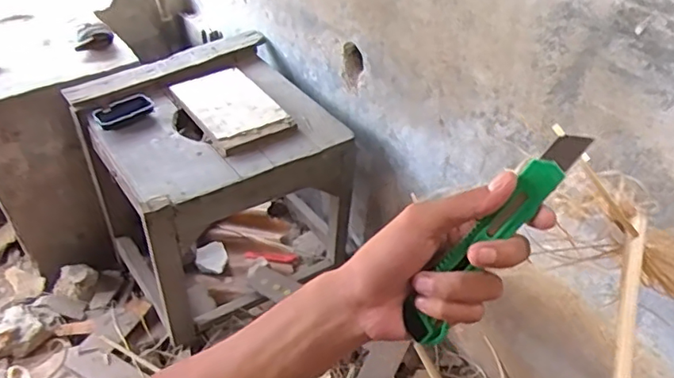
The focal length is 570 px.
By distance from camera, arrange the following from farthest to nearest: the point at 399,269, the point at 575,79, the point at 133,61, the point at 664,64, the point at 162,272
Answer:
1. the point at 133,61
2. the point at 162,272
3. the point at 575,79
4. the point at 664,64
5. the point at 399,269

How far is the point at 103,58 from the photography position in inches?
49.61

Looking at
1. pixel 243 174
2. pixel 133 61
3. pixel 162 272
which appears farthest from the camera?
pixel 133 61

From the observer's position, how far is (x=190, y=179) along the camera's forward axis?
102.0cm

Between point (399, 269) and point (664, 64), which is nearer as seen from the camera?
point (399, 269)

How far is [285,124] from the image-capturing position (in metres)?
1.101

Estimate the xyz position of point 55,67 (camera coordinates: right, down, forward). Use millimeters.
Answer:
(-627, -270, 1274)

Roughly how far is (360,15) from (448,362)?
28.44 inches

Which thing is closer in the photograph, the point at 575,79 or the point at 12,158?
the point at 575,79

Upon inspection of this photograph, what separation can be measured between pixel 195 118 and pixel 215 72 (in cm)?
15.2

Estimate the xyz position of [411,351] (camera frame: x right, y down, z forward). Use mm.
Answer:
(156, 338, 1184)

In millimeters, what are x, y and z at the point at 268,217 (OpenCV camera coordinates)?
(-178, 74, 1477)

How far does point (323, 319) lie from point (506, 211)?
14.3cm

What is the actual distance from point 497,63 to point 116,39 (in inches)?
33.38

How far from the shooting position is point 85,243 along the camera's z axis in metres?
1.359

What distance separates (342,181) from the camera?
1115mm

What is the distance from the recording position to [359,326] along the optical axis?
387 mm

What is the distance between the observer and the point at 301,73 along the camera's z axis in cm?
127.1

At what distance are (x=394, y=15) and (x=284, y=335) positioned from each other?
0.689 m

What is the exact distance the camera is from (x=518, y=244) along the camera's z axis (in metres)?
0.359

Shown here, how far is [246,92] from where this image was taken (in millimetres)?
1164

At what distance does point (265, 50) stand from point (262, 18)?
0.233 feet

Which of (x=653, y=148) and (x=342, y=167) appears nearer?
(x=653, y=148)
